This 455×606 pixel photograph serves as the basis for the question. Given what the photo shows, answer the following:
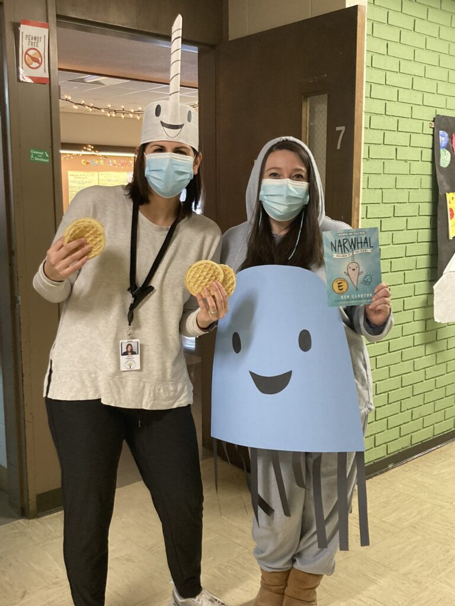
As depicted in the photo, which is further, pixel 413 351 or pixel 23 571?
pixel 413 351

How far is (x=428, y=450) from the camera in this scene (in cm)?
369

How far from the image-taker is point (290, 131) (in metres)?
2.83

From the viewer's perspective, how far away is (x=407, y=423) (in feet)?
11.6

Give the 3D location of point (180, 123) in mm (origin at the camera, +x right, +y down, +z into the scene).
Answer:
(-135, -515, 1743)

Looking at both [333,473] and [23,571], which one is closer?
[333,473]

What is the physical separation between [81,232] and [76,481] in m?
0.72

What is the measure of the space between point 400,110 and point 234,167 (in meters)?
0.92

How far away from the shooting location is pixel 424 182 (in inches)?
134

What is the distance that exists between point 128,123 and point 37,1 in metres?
7.31

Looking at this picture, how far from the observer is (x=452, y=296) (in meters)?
3.60

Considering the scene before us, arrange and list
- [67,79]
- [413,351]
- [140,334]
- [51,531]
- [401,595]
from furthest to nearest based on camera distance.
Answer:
[67,79] > [413,351] > [51,531] > [401,595] > [140,334]

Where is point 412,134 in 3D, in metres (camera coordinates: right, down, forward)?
(0.99, -0.91, 3.28)

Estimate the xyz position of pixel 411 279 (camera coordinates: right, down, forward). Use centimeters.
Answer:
(103, -13, 342)

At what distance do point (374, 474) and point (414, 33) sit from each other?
238 centimetres

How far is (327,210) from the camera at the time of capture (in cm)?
266

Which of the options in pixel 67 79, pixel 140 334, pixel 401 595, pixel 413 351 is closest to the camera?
pixel 140 334

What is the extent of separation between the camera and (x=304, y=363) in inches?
69.4

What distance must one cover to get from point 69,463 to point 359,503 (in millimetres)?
853

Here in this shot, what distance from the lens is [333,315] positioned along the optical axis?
1.78 m

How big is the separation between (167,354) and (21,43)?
63.8 inches

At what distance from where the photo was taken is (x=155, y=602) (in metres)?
2.24
